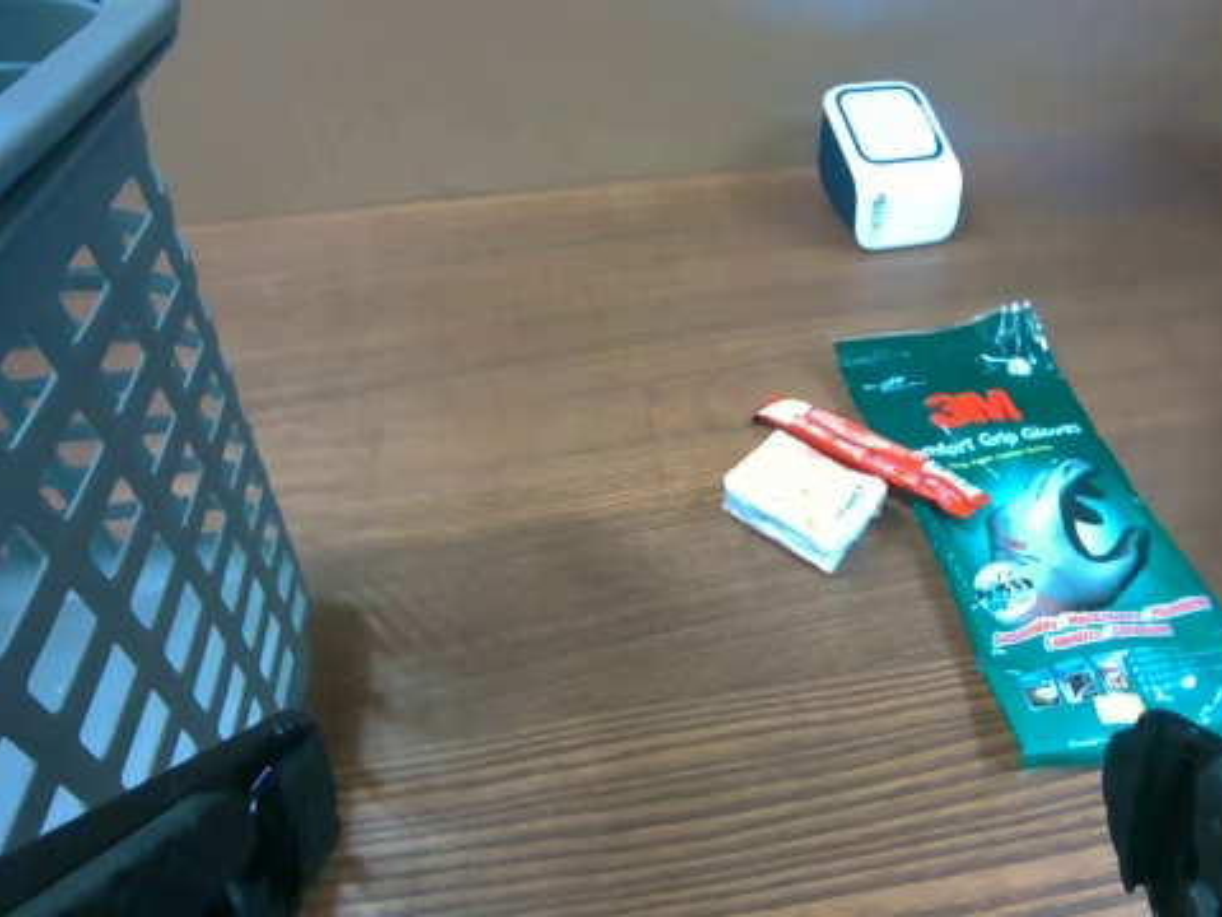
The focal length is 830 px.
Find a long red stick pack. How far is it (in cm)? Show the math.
Location: (813, 424)
Edges: (771, 405), (982, 506)
Size in pixels = √((982 - 771)² + (506 - 405)²) = 234 px
Actual size ≈ 14.1 cm
Distance = focal length × actual size / size in pixels = 830 × 14.1 / 234 = 50.0 cm
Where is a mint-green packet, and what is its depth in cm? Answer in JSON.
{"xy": [1106, 638], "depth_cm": 38.7}
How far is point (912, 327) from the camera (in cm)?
58.7
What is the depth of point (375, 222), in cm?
67.3
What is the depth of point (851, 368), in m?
0.534
